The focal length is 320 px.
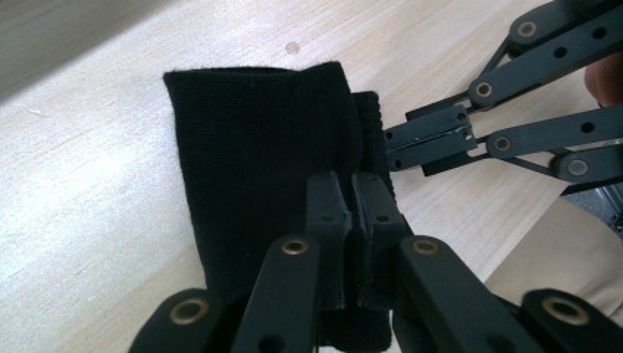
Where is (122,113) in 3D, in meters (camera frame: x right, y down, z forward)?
(-0.072, -0.024, 0.121)

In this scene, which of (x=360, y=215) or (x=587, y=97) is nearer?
(x=360, y=215)

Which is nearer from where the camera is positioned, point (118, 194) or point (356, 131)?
point (356, 131)

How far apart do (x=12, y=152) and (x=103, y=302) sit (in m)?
0.061

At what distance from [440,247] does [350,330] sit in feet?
0.103

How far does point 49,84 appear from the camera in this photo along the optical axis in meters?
0.114

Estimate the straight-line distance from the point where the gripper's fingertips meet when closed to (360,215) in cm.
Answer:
3.0

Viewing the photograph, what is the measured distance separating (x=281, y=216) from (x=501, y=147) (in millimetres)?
83

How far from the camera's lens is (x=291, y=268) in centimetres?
6.4

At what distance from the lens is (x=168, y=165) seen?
12.5 cm

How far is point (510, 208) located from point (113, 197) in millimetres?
196

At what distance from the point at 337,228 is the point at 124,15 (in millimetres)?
119

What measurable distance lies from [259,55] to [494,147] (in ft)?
0.334

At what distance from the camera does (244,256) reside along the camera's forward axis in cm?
10.7

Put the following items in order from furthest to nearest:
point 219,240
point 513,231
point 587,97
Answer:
point 587,97 → point 513,231 → point 219,240

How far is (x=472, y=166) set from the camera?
172mm

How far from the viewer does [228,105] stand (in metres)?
0.096

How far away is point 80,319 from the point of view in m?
0.113

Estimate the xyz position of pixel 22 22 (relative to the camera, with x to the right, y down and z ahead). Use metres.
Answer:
(-0.103, -0.055, 0.113)

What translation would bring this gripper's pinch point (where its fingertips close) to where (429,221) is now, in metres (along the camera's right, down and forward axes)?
(0.050, 0.015, 0.048)

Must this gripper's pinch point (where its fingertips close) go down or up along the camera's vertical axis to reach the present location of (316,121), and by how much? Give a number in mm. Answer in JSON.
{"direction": "up", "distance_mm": 24}

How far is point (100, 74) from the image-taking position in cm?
11.9

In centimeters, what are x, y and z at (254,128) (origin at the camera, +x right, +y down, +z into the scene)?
(-1.7, -1.5, 9.6)

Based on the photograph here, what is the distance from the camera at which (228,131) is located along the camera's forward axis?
97mm

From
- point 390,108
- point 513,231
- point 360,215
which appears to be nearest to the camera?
point 360,215

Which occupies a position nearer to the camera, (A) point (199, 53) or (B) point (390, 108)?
(A) point (199, 53)

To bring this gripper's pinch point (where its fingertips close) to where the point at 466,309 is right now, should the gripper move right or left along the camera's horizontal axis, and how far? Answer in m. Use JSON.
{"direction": "right", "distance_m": 0.017}
